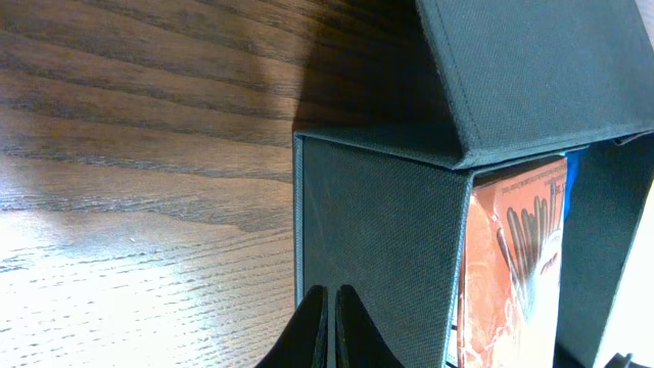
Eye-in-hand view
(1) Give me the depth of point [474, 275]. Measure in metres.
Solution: Around 0.092 m
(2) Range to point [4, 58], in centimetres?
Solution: Around 8.5 cm
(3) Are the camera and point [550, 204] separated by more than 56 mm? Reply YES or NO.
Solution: YES
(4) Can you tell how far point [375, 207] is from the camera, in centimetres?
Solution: Around 10.6 cm
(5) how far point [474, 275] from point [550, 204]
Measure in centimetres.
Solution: Around 5.3 cm
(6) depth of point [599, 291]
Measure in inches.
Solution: Around 8.8 in
